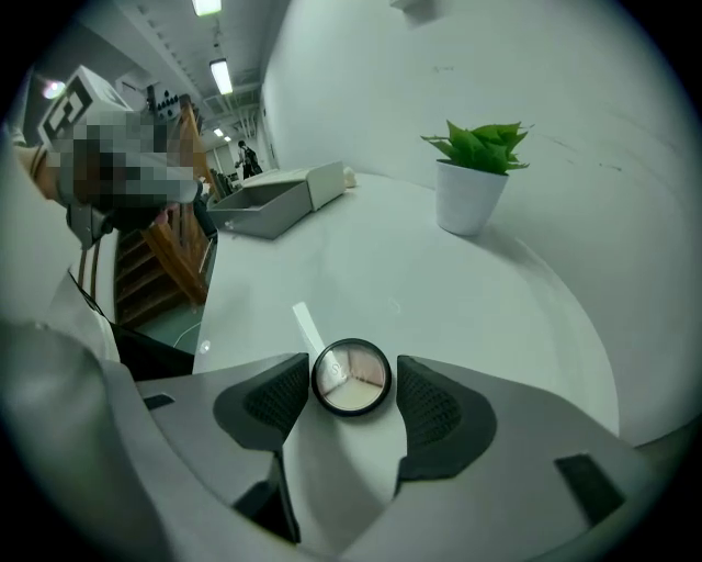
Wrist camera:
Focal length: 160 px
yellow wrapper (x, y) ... no yellow wrapper in view
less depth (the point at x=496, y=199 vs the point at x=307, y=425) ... the point at x=307, y=425
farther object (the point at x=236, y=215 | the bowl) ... not in frame
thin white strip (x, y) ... x=306, y=328
